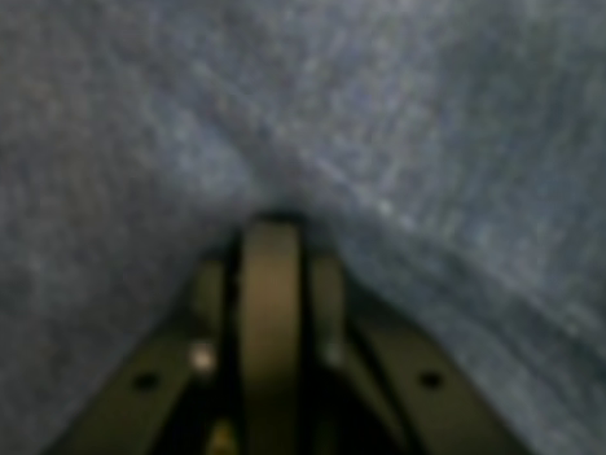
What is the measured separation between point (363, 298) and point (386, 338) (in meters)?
0.011

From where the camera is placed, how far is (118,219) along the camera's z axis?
10.6cm

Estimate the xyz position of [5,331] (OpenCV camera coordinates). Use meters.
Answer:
(-0.046, 0.016, 0.109)

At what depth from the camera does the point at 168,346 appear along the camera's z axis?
8.2 centimetres

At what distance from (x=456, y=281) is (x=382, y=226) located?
0.013 meters

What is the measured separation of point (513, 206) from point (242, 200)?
3.9cm

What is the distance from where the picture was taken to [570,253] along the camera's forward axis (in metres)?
0.102

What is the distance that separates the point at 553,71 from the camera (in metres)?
0.106

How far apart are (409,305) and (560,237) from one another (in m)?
0.024

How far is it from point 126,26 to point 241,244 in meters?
0.036

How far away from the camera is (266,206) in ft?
0.341

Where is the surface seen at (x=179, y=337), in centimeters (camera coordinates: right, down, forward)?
(-1.5, 1.3, 8.4)

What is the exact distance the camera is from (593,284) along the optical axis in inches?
3.98

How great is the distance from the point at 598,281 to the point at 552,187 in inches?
0.75

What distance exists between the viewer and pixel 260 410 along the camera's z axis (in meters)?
0.088

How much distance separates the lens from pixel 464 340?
10.1 cm

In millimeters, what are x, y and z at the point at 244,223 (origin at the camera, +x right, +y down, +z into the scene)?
(-9, 0, 104)

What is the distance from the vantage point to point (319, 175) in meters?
0.103
